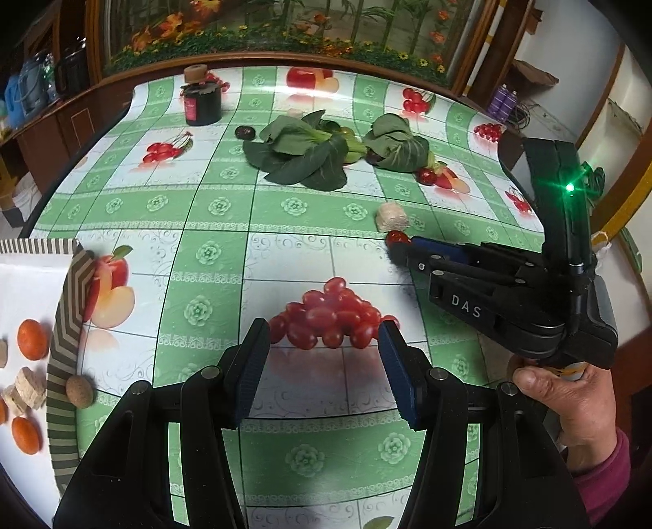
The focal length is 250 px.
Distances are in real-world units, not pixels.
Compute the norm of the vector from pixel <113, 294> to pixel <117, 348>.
about 4.6 centimetres

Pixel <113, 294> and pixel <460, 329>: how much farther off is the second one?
about 4.2 centimetres

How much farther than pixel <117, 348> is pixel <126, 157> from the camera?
about 10.9 centimetres

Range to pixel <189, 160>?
about 24.6 centimetres

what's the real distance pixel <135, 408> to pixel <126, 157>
about 33.7 centimetres

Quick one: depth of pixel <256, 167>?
about 25.4 centimetres

